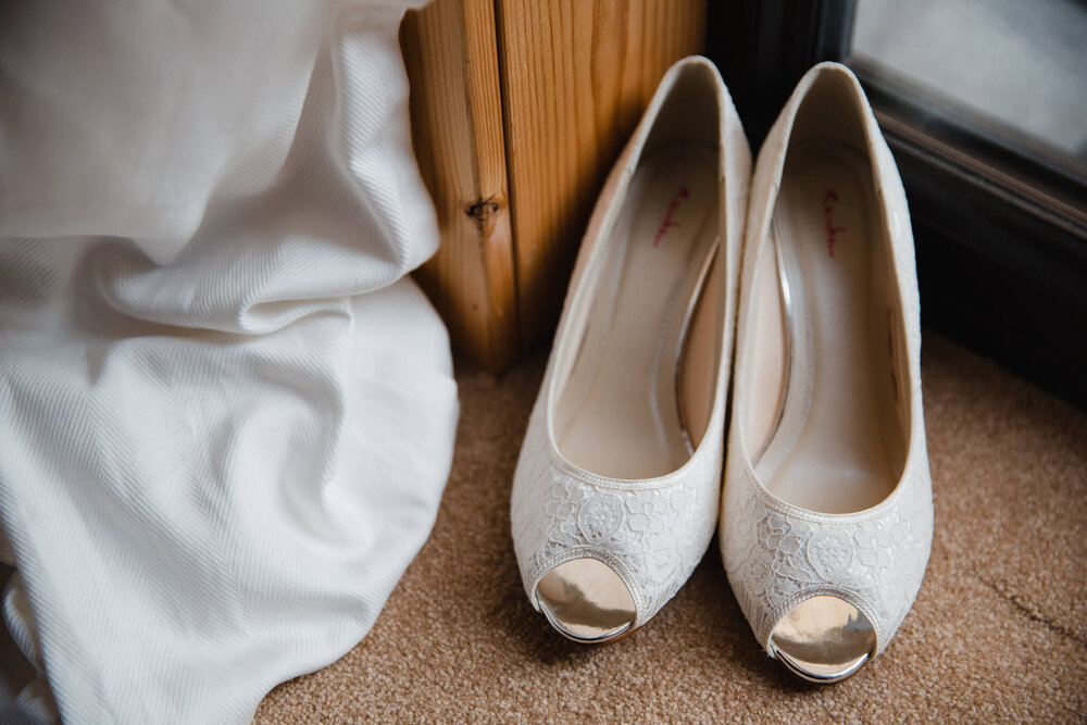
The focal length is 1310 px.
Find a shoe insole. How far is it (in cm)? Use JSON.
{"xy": [826, 338], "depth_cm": 54.3}
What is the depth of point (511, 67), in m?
0.489
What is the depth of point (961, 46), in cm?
57.3
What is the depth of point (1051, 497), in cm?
52.6
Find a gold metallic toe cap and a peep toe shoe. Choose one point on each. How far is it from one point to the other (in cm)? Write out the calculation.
Gold metallic toe cap: at (824, 639), depth: about 46.2 cm
Peep toe shoe: at (828, 394), depth: about 53.1 cm
Offset across the image: about 8.6 cm
Depth offset = 53.1 - 46.2 = 6.9 cm
Distance = sqrt(offset across the image^2 + depth offset^2) = sqrt(8.6^2 + 6.9^2) = 11.0 cm
